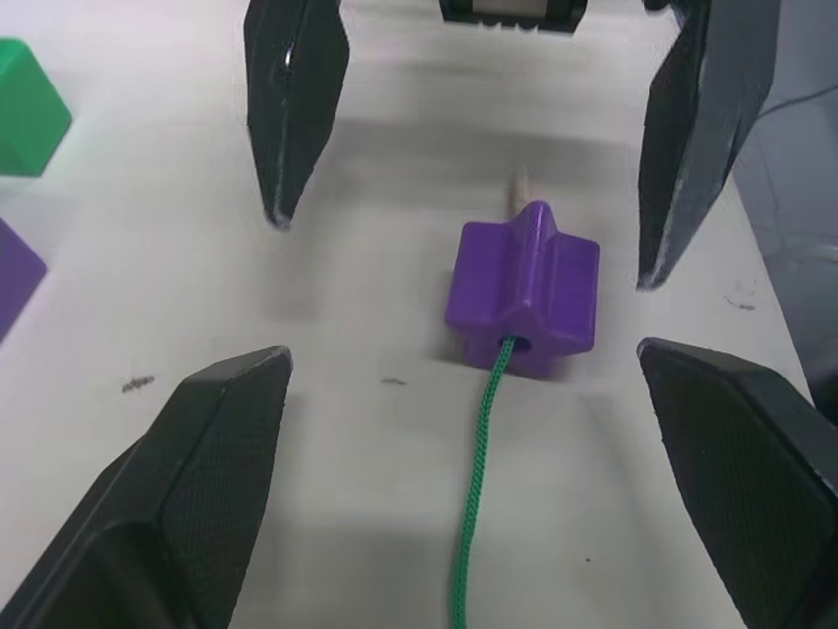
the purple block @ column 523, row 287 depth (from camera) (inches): 4.1
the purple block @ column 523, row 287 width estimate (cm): 3.2
